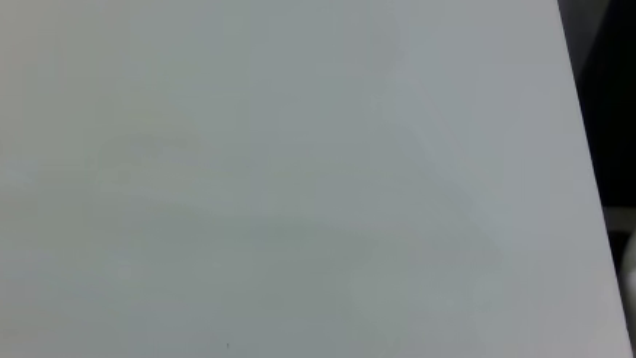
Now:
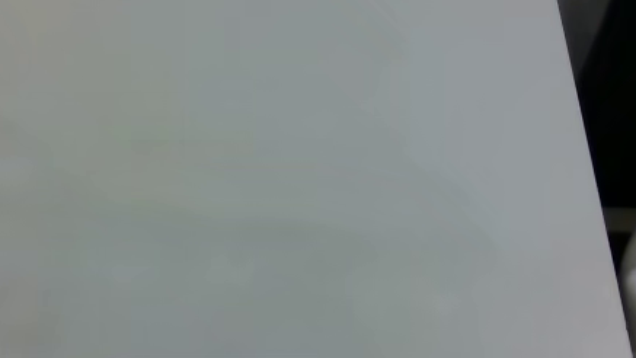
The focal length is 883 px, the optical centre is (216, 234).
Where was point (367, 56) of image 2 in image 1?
[367, 56]
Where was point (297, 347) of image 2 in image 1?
[297, 347]
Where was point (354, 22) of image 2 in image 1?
[354, 22]
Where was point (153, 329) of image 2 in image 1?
[153, 329]
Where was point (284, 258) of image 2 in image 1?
[284, 258]
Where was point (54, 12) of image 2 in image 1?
[54, 12]
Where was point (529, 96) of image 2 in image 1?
[528, 96]
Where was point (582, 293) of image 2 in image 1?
[582, 293]
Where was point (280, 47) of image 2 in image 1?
[279, 47]
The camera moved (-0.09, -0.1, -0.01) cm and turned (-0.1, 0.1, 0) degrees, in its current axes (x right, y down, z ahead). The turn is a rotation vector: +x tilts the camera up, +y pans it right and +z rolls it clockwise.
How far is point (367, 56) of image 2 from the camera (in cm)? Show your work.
In image 1: (367, 56)
Lens distortion: small
Corrected for the turn = (367, 56) rotated by (0.1, -0.1, 0) degrees = (365, 54)
Disparity in x = 365 - 367 = -2 px, too small to triangulate
Depth ≈ 64.6 cm
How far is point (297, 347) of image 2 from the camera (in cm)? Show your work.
In image 1: (297, 347)
Lens distortion: small
Corrected for the turn = (297, 347) rotated by (0.1, -0.1, 0) degrees = (295, 345)
Disparity in x = 295 - 297 = -2 px, too small to triangulate
Depth ≈ 52.0 cm
